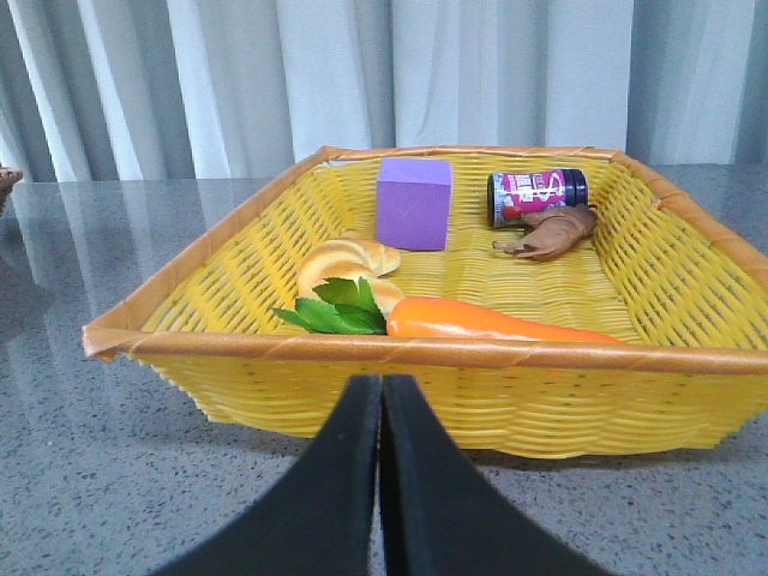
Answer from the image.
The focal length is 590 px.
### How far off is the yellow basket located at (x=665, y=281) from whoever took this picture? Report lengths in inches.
14

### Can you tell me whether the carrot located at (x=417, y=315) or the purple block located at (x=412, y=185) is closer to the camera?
carrot

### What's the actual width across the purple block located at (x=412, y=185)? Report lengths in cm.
6

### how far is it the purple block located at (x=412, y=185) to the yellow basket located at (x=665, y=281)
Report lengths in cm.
19

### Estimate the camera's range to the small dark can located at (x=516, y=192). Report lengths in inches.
20

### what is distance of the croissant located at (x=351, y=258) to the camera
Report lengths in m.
0.37

